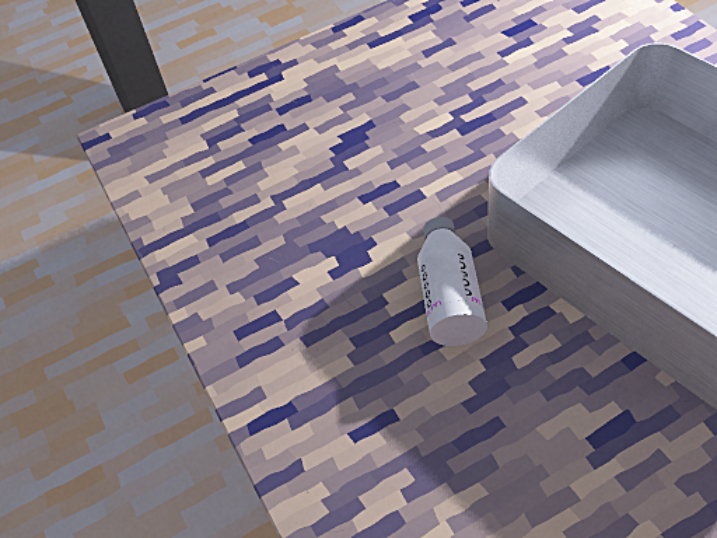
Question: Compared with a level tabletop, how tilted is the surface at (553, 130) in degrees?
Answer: 90 deg

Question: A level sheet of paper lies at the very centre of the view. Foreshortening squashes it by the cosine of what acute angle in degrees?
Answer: 37 deg

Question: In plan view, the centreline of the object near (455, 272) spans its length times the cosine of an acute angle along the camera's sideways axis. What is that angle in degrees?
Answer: 85 deg

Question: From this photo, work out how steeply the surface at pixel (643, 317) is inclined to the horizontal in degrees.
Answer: 90 deg

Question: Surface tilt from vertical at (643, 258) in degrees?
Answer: 90 deg

